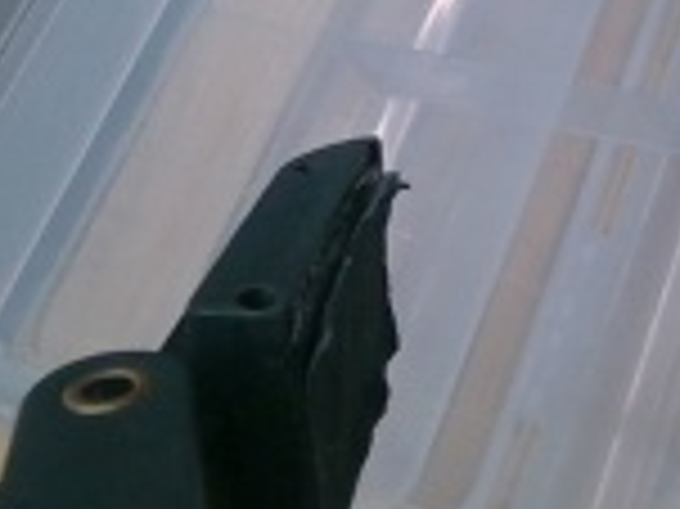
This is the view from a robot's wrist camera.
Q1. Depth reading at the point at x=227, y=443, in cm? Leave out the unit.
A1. 7.8

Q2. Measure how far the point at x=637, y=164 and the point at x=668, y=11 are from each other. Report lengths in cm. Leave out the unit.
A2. 6.8

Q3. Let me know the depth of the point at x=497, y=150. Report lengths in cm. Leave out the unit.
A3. 38.1

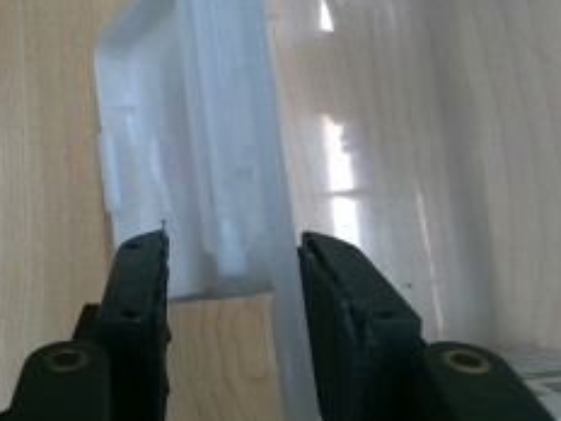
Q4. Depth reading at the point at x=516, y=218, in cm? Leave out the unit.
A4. 18.7

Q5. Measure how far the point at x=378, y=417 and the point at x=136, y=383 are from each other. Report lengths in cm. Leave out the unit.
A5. 3.6

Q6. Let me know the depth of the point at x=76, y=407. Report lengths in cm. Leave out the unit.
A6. 5.7

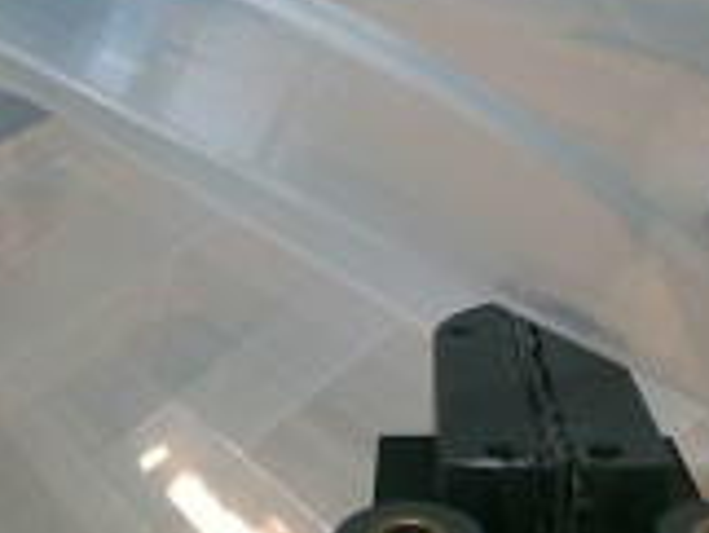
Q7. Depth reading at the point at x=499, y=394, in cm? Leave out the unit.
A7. 9.2

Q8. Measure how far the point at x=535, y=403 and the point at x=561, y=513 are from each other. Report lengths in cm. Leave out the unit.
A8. 1.4

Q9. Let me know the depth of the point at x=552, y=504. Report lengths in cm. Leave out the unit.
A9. 8.0

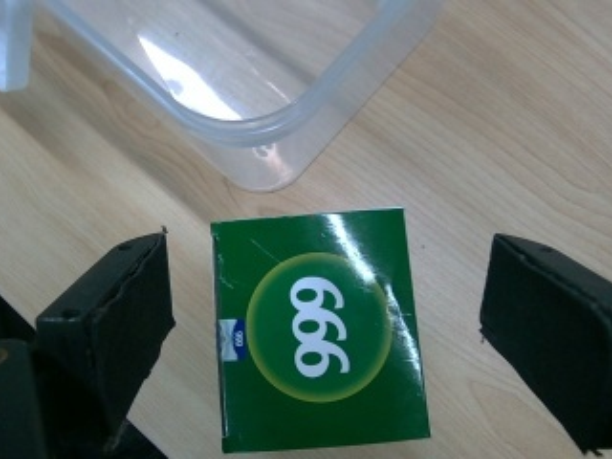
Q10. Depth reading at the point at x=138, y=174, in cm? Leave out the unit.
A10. 23.9

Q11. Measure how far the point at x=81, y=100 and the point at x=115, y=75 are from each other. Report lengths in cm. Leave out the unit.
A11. 2.6

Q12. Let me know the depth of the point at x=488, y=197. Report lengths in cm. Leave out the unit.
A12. 24.1

